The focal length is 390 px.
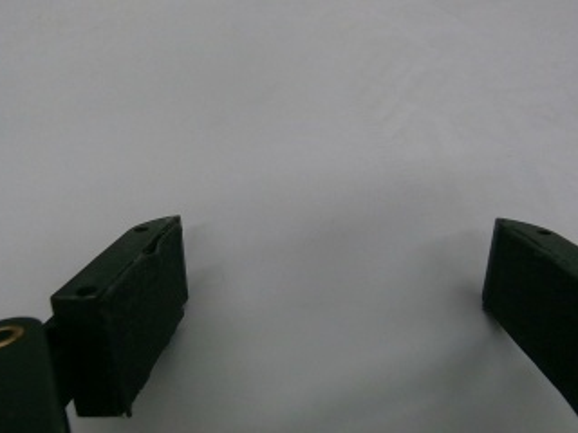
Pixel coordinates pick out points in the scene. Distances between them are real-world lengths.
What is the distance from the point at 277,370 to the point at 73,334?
0.052 meters

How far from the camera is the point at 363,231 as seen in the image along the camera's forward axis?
0.116m

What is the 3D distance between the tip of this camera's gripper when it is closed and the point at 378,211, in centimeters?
1.8

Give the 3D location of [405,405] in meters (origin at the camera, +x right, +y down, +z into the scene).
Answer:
(0.028, 0.046, 0.094)

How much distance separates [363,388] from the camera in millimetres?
97

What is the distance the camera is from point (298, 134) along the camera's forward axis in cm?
13.4

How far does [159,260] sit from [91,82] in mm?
103

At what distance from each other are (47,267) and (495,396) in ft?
0.414

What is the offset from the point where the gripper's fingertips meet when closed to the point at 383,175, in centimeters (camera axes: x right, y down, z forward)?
(1.8, -2.1, 1.2)

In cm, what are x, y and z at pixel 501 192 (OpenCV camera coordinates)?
(6.6, -0.8, 12.1)

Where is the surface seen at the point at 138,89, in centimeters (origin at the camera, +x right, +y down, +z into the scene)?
(-5.6, -4.8, 14.7)

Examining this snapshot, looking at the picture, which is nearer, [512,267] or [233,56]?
[512,267]

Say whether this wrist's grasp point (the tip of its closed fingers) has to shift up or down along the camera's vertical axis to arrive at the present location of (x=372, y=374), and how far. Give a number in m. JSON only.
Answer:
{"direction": "down", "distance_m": 0.032}

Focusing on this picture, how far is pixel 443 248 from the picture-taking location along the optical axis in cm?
11.3

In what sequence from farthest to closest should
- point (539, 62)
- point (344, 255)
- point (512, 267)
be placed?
point (539, 62) > point (344, 255) > point (512, 267)

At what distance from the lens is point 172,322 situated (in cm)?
9.5

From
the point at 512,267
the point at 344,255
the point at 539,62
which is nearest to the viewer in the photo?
the point at 512,267

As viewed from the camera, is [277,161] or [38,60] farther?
[38,60]

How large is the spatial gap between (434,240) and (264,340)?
0.056 m

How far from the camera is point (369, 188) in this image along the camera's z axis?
123mm

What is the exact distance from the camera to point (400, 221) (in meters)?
0.117

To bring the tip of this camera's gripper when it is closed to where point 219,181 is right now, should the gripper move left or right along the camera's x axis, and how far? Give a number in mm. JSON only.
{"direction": "left", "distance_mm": 35}

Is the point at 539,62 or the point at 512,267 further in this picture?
the point at 539,62

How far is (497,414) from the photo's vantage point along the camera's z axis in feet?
0.304

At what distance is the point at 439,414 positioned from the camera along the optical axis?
0.306ft

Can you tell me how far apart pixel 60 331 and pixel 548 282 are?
0.086 meters

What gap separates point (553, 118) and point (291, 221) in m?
0.099
